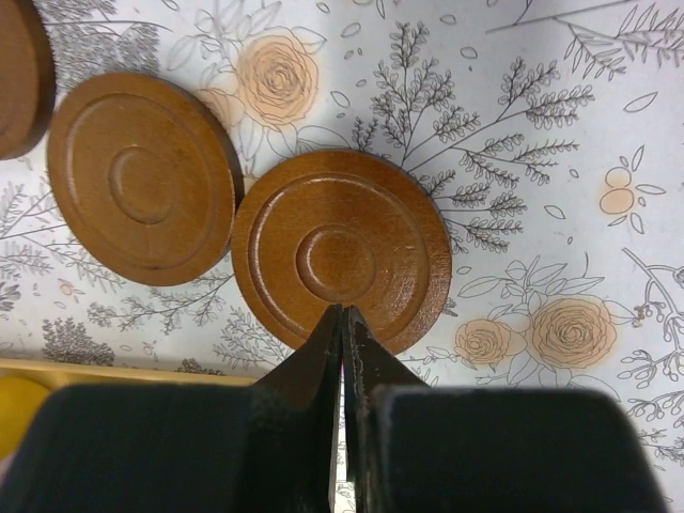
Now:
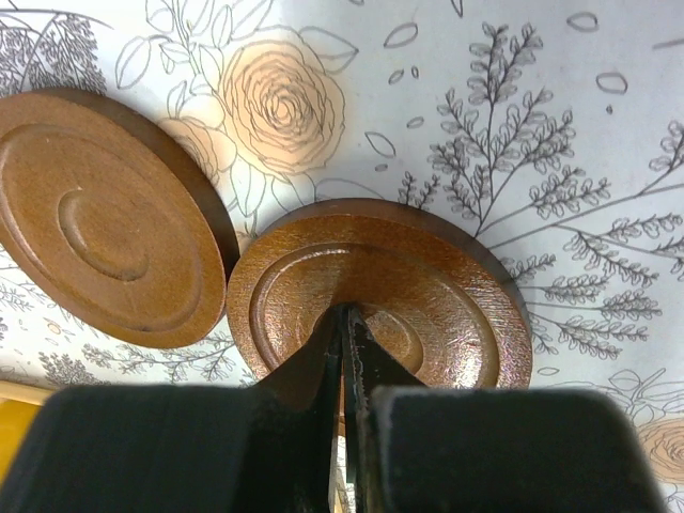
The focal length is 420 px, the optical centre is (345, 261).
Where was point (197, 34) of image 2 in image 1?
[227, 33]
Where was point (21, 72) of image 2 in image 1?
[99, 62]
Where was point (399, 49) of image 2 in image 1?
[350, 38]
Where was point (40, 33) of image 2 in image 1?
[119, 35]
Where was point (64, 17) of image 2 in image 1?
[139, 25]
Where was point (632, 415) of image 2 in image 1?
[526, 303]
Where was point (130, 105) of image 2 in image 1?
[174, 81]
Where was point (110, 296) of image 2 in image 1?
[130, 238]
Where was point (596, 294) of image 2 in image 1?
[485, 197]
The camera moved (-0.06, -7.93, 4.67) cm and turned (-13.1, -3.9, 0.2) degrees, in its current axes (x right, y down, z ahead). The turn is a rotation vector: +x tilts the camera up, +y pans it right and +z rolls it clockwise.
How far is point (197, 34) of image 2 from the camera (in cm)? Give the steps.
Match in image 1: (227, 33)
Lens distortion: small
Corrected for the turn = (227, 33) rotated by (13.1, 3.9, -0.2) degrees = (239, -105)
Disparity in y = -105 - 34 = -139 px
Pixels from centre = -105 - 261 = -366 px
Depth = (focal length · move down - pixels from centre · move ahead) / disparity = (420 · (-7.93) - (-366) · 4.67) / (-139) = (-3330.6 - (-1709.22)) / (-139) = -1621.38 / (-139) = 11.7 cm
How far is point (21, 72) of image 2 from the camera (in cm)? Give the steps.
Match in image 1: (99, 62)
Lens distortion: small
Corrected for the turn = (99, 62) rotated by (13.1, 3.9, -0.2) degrees = (102, -60)
Disparity in y = -60 - 72 = -132 px
Pixels from centre = -60 - 261 = -321 px
Depth = (focal length · move down - pixels from centre · move ahead) / disparity = (420 · (-7.93) - (-321) · 4.67) / (-132) = (-3330.6 - (-1499.07)) / (-132) = -1831.53 / (-132) = 13.9 cm
